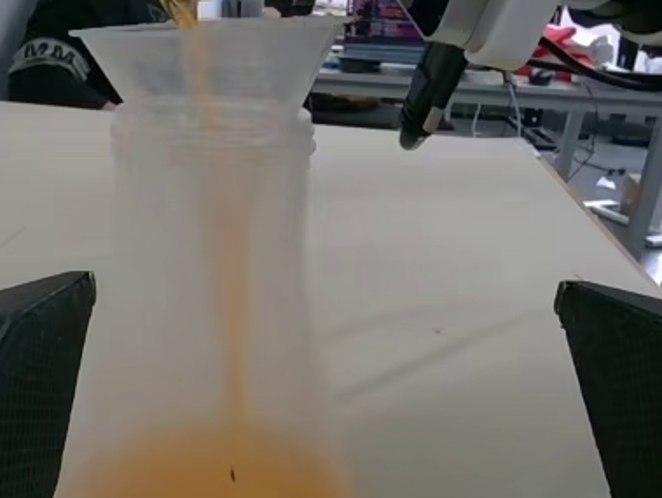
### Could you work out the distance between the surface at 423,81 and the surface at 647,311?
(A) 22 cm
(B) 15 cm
B

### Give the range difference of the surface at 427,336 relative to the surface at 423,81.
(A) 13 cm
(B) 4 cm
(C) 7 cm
A

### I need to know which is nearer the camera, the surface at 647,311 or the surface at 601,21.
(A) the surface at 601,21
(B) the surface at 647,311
B

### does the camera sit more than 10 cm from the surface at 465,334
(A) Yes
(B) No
A

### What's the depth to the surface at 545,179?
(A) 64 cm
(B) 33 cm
A

